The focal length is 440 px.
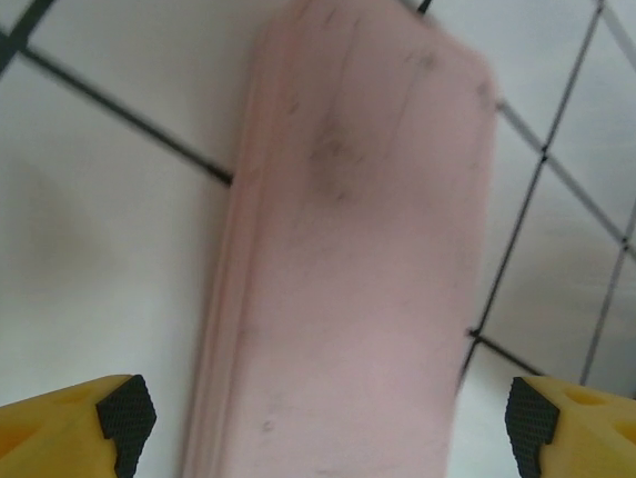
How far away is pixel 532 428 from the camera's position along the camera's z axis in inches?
3.32

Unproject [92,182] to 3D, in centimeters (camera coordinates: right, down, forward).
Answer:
(-6.1, -1.5, 11.9)

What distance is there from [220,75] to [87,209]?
0.184 feet

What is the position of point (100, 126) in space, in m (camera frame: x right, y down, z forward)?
(-0.059, -0.031, 0.119)

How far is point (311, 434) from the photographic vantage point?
0.123 m

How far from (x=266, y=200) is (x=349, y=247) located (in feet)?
0.092

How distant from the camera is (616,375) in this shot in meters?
0.271

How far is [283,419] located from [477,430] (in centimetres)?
12.9

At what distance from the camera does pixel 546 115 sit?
0.221 m

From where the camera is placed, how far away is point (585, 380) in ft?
0.829

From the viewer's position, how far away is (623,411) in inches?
2.87

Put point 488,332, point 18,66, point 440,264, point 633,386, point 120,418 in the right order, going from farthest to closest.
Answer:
point 633,386
point 488,332
point 440,264
point 18,66
point 120,418

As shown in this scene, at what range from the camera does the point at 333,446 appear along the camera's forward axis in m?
0.127

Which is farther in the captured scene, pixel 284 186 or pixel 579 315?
pixel 579 315

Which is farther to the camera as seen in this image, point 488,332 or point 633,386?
point 633,386

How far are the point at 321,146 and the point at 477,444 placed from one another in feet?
0.547

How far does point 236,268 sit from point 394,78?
74 millimetres

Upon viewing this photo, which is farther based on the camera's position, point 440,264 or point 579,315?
point 579,315

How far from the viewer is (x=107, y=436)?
0.257ft

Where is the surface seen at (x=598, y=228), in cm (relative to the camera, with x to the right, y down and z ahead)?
(16.3, -0.6, 25.2)

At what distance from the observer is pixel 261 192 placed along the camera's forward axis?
114 mm

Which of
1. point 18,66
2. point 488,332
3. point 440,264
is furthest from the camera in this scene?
point 488,332

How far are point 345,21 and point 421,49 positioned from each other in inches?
1.10
